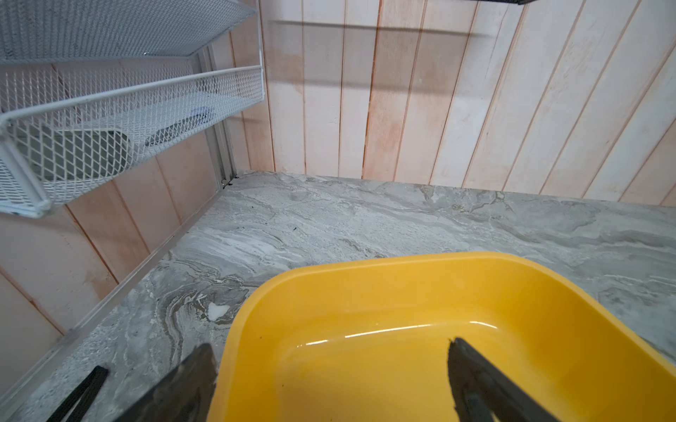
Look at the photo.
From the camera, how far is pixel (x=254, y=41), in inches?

approximately 15.0 in

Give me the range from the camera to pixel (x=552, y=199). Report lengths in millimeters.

approximately 409 mm

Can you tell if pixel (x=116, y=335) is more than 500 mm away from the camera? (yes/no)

no

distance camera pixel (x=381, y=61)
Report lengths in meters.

approximately 0.375 m

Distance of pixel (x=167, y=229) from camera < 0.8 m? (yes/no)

yes

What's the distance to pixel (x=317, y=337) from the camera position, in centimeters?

approximately 19.9 cm

